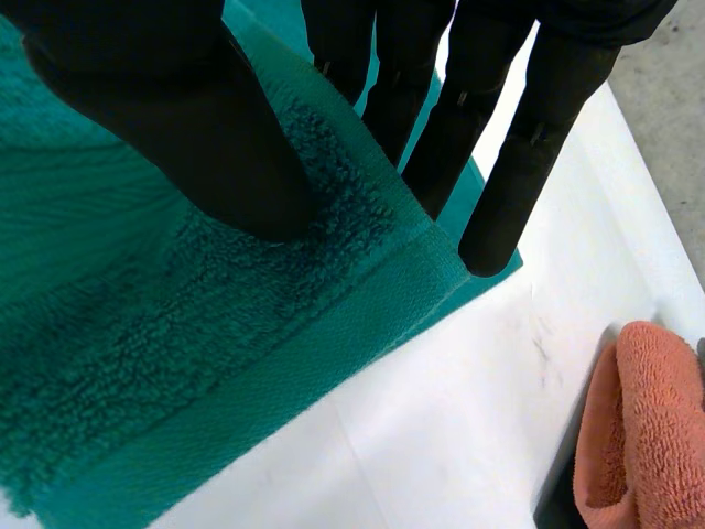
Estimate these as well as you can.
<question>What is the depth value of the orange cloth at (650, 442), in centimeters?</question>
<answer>Roughly 22.4 cm</answer>
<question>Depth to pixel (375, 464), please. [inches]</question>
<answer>Roughly 7.4 in</answer>
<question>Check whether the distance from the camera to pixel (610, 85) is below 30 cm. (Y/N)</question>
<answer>N</answer>
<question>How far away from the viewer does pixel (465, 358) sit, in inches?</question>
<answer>Roughly 9.0 in</answer>
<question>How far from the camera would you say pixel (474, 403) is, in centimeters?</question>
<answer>Roughly 22.5 cm</answer>
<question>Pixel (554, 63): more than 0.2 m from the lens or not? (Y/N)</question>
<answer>N</answer>
